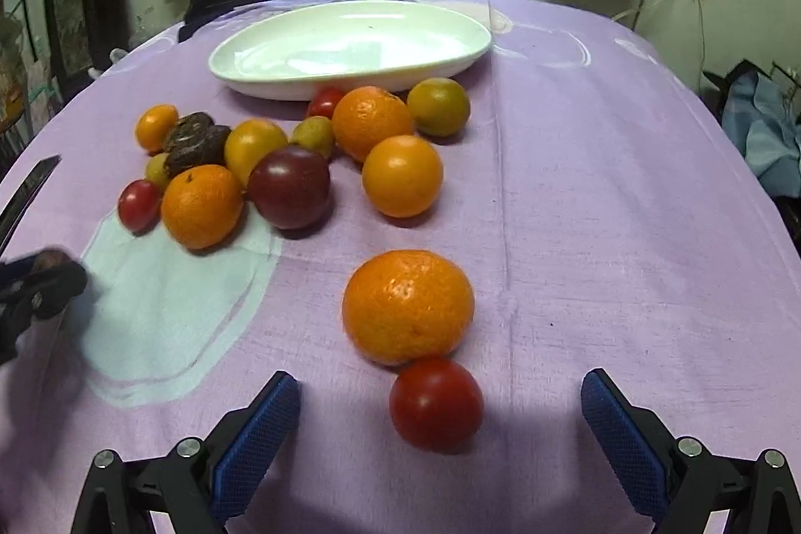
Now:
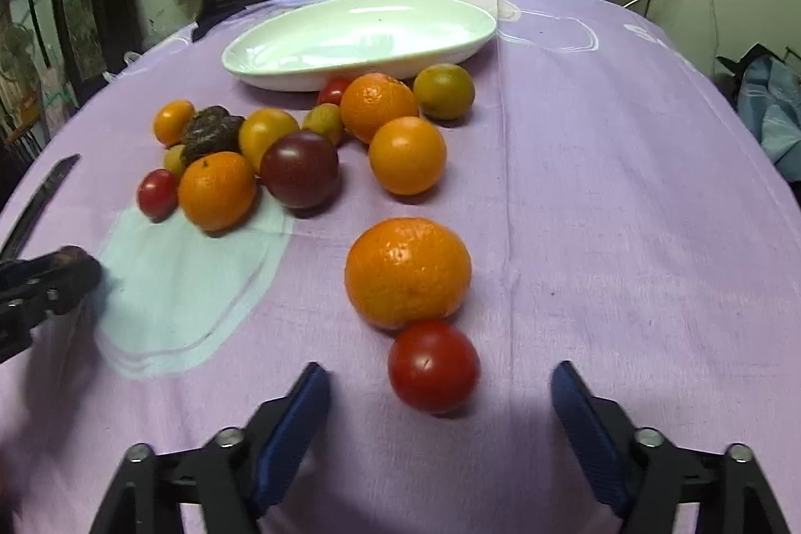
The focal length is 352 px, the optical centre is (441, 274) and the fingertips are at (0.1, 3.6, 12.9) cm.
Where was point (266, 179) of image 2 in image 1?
[254, 195]
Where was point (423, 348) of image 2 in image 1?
[427, 387]
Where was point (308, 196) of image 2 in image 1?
[298, 216]
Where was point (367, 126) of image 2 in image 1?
[361, 143]
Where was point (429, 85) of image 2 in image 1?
[424, 100]
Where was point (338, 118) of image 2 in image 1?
[329, 132]
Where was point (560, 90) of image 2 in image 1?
[554, 106]
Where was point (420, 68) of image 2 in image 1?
[415, 81]
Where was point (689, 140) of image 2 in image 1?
[681, 161]
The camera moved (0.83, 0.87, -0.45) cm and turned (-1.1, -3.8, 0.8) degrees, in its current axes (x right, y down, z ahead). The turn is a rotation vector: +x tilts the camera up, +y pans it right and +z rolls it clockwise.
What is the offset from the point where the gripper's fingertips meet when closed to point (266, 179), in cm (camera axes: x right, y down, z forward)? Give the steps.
Match in image 1: (254, 195)
Lens distortion: large, but it mostly cancels out here
Without the rotation = (254, 195) rotated by (1.1, 3.8, -0.8) degrees = (281, 193)
Disparity in x = 281 - 266 = 15 px
Pixels from centre = 281 - 441 = -160 px
Depth = (focal length · move right - pixels from centre · move ahead) / disparity = (352 · 0.83 - (-160) · (-0.45)) / 15 = (292.16 - 72) / 15 = 220.16 / 15 = 14.7 cm
Right of the camera ≈ -8.2 cm
Down from the camera ≈ -4.5 cm
Offset = (right, down, depth) - fingertips = (-8.2, -4.5, 14.7) - (0.1, 3.6, 12.9) = (-8.3, -8.1, 1.8) cm
Between the fingers? no
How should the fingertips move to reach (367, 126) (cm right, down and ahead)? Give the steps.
Match in image 1: (361, 143)
Lens distortion: small
Without the rotation = (361, 143) rotated by (1.1, 3.8, -0.8) degrees = (383, 138)
Disparity in x = 383 - 367 = 16 px
Pixels from centre = 383 - 441 = -58 px
Depth = (focal length · move right - pixels from centre · move ahead) / disparity = (352 · 0.83 - (-58) · (-0.45)) / 16 = (292.16 - 26.1) / 16 = 266.06 / 16 = 16.6 cm
Right of the camera ≈ -3.8 cm
Down from the camera ≈ -7.6 cm
Offset = (right, down, depth) - fingertips = (-3.8, -7.6, 16.6) - (0.1, 3.6, 12.9) = (-3.9, -11.2, 3.7) cm
Between the fingers? no
